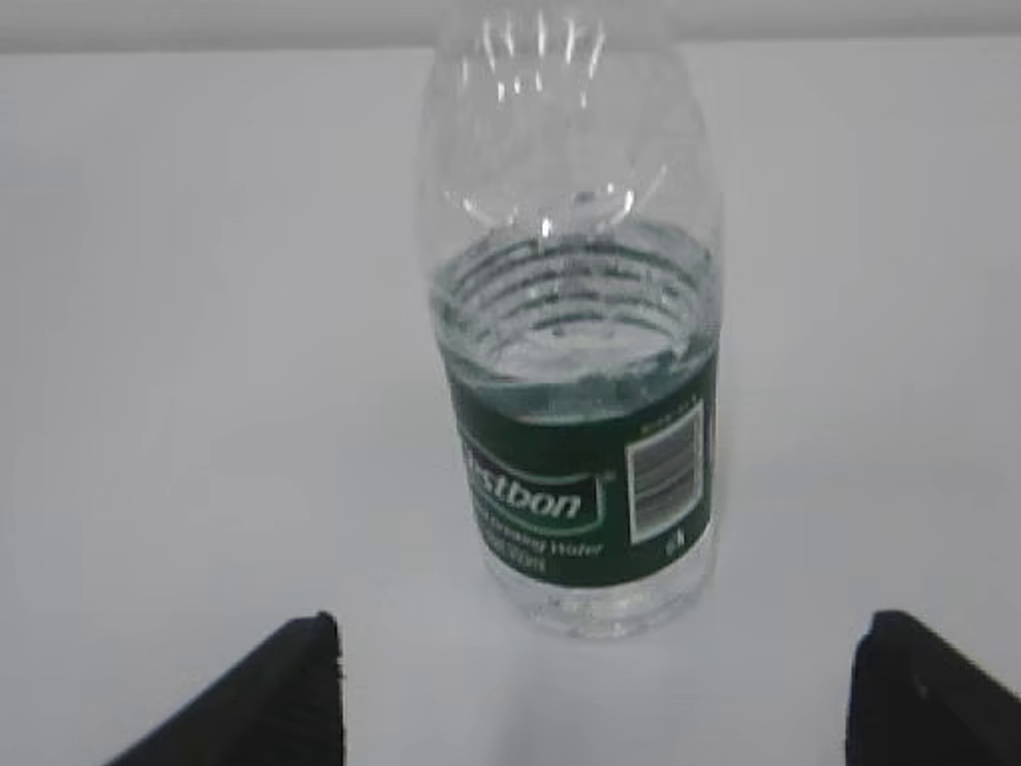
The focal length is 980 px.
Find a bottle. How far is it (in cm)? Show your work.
Location: (613, 513)
Endpoints: (433, 318), (720, 318)
Size in pixels = 720 - 433 = 287 px
Physical size ≈ 5.7 cm
Distance = focal length · physical size / size in pixels = 980 · 5.7 / 287 = 19.5 cm
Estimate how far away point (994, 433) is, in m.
0.28
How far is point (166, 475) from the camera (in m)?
0.29
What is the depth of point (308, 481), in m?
0.29
